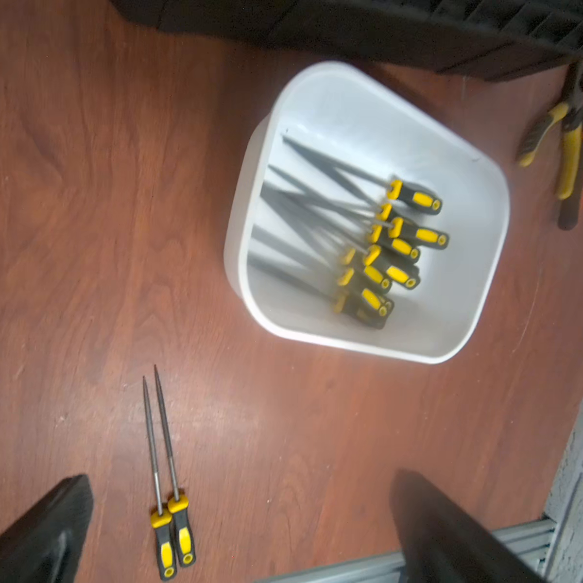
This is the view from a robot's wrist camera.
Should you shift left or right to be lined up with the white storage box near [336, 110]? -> right
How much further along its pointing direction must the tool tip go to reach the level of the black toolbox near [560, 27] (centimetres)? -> about 19.9 centimetres
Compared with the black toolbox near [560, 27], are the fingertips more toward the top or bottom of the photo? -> bottom
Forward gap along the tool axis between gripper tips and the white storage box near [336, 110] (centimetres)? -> about 21.1 centimetres
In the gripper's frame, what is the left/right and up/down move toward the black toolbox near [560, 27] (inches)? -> right: 8.0 inches, then up: 5.5 inches
